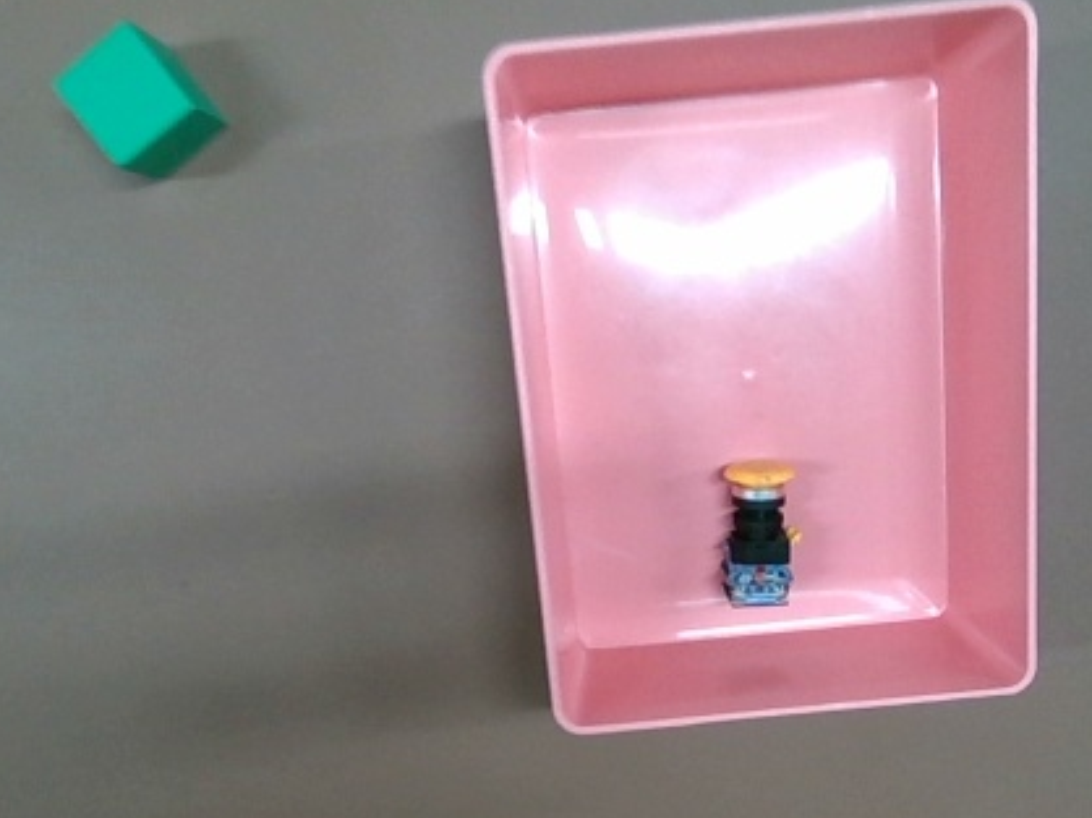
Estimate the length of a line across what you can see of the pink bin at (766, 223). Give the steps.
Real size ≈ 33.3 cm
Opposite edges: (757, 22), (824, 708)
Size in the image = √((824 − 757)² + (708 − 22)²) = 689 px
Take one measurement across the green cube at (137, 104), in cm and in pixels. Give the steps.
Real size ≈ 5.7 cm
Opposite edges: (96, 140), (183, 65)
Size in the image = √((183 − 96)² + (140 − 65)²) = 115 px
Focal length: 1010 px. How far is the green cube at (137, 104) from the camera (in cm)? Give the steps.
Depth = focal length × real size / size in the image = 1010 × 5.7 / 115 = 50.1 cm
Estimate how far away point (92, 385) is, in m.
0.563
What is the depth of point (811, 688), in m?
0.542
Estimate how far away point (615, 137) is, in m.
0.535
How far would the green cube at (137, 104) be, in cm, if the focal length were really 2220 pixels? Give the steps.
Depth = focal length × real size / size in the image = 2220 × 5.7 / 115 = 110.0 cm
